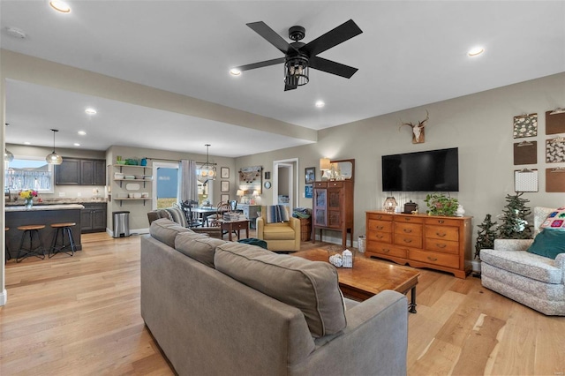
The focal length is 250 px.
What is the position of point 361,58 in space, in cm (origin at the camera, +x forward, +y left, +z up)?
(284, -90, 148)

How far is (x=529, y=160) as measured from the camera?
337 cm

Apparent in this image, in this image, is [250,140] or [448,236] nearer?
[448,236]

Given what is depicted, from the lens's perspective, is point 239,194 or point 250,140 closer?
point 250,140

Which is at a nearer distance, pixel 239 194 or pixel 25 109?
pixel 25 109

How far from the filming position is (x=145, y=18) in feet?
7.07

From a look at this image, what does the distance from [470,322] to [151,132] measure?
230 inches

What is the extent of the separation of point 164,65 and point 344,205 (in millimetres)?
3877

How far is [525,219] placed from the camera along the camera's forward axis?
11.0 feet

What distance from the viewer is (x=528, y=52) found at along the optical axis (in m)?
2.72

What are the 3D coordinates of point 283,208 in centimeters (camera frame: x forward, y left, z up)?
(517, -3, -43)

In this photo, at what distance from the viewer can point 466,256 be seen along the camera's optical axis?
12.3 feet

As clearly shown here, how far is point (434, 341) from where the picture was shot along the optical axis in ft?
6.77

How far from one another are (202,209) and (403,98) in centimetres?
524

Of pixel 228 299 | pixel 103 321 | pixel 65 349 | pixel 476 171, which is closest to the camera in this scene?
pixel 228 299

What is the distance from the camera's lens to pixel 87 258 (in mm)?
4461

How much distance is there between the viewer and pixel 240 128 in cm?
483

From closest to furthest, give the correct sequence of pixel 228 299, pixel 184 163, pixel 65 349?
pixel 228 299 → pixel 65 349 → pixel 184 163

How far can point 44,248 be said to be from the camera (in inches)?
184

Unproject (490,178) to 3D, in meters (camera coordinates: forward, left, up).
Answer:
(3.69, -3.09, 0.14)

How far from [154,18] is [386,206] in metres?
4.29

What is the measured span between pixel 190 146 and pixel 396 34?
5674 mm

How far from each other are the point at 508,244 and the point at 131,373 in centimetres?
412
